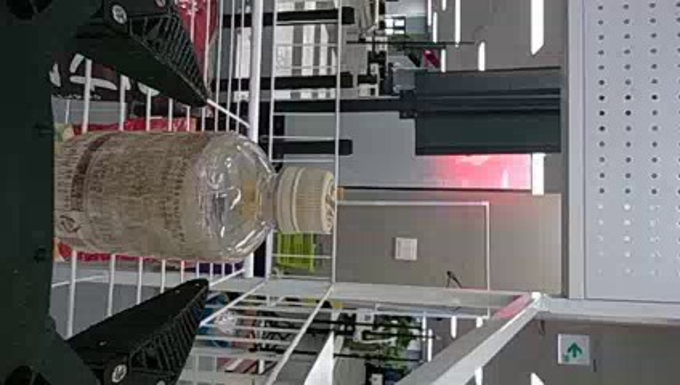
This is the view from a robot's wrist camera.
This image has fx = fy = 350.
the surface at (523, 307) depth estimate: 12 inches
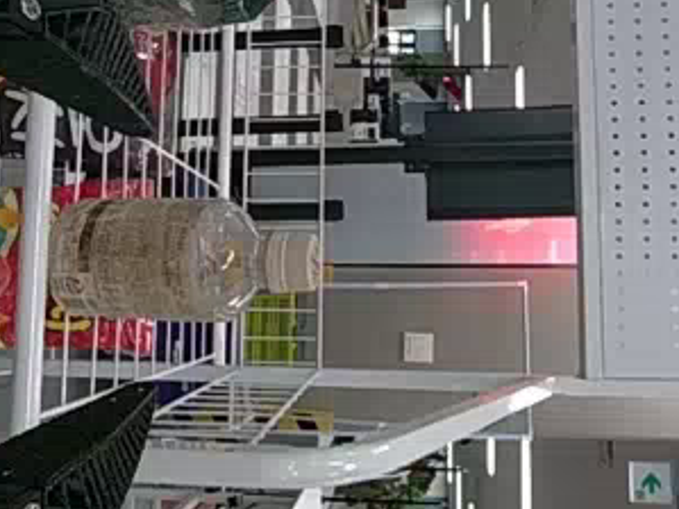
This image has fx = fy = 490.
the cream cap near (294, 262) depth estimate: 9 inches
